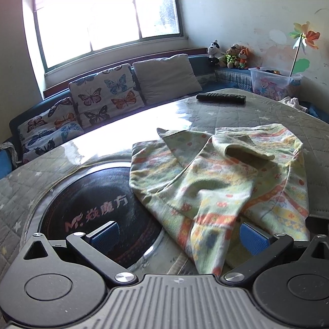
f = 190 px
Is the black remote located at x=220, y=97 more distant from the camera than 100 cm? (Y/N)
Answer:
N.
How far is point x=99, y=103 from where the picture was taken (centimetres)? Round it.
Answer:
Roughly 159 cm.
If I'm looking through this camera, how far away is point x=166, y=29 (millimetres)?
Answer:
Roughly 2393 mm.
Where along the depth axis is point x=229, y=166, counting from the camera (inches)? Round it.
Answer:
Roughly 10 in.
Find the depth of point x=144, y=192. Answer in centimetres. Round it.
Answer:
Roughly 26 cm.
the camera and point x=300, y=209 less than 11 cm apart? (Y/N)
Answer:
N.
